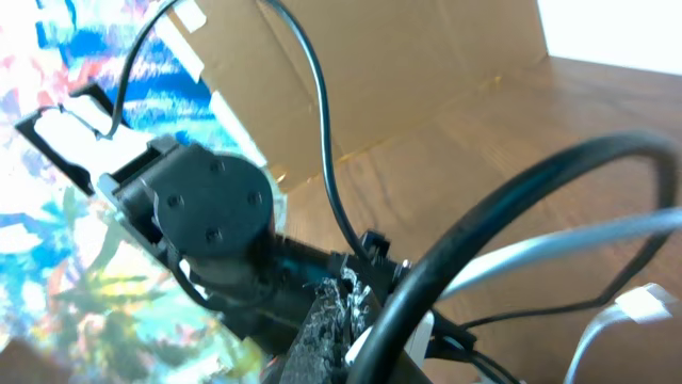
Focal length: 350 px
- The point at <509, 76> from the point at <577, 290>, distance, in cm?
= 69.2
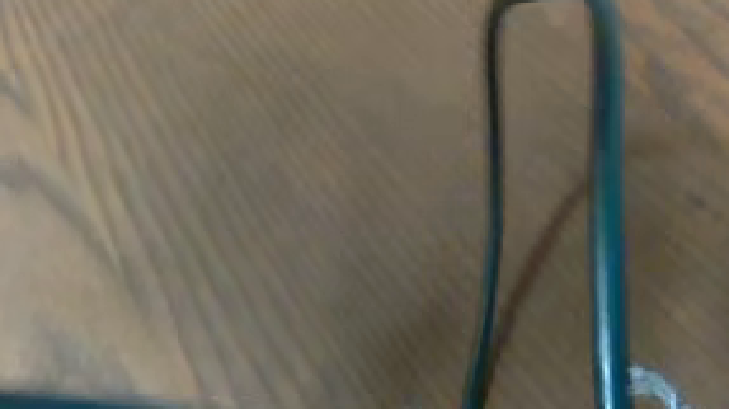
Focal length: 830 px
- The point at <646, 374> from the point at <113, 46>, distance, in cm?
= 26.6
